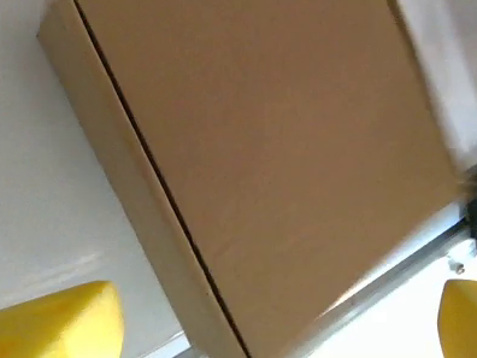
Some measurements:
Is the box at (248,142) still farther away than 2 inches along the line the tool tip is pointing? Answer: Yes
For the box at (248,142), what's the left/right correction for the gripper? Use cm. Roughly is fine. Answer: About 1 centimetre left, I think.
